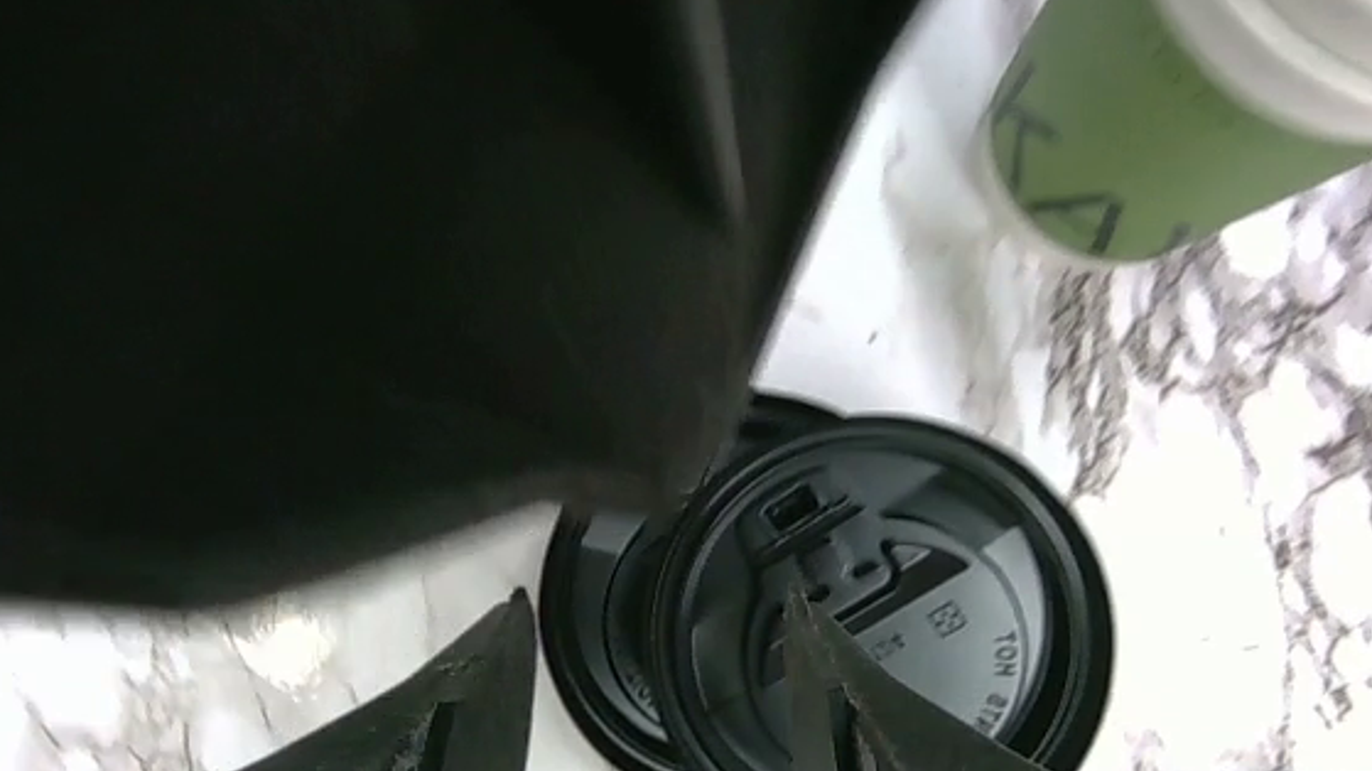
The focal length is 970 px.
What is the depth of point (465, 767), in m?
0.107
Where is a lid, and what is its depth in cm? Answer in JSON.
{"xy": [904, 526], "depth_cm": 20.0}
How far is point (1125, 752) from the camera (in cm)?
24.8
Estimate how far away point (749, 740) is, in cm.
19.8
